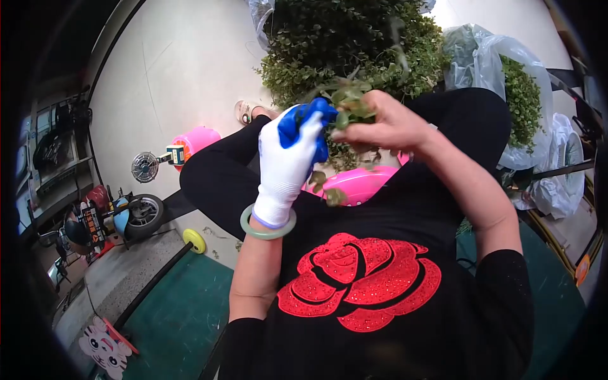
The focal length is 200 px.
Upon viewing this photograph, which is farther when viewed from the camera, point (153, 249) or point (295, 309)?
point (153, 249)

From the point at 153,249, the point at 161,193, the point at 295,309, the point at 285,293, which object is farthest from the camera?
the point at 161,193

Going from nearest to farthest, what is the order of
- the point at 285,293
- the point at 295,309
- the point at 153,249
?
the point at 295,309 → the point at 285,293 → the point at 153,249

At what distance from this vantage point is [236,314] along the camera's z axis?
8.79 inches

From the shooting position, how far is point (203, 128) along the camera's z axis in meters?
0.776

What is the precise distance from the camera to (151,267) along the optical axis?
2.736 ft

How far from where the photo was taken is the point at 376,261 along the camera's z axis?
21.1cm

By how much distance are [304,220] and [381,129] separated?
262mm

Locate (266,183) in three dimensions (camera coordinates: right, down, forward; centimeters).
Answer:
(-5.3, -0.2, 21.2)

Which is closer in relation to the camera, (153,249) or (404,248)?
(404,248)

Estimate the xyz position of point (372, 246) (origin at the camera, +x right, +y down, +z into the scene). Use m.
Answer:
(0.075, 0.079, 0.236)

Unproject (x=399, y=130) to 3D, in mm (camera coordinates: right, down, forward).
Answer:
(94, -61, 193)

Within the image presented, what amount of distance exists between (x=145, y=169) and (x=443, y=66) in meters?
1.148

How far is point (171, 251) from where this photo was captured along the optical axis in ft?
3.381

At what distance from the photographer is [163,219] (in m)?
1.055

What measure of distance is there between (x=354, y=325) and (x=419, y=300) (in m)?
0.071

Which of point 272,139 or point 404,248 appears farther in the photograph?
point 404,248

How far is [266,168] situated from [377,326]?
0.211 metres

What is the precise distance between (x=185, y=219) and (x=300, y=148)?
4.203 ft

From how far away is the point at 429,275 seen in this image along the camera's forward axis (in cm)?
16.5

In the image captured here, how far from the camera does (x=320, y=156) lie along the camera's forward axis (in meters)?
0.220

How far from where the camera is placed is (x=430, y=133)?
19.5 cm

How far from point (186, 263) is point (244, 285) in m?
1.071
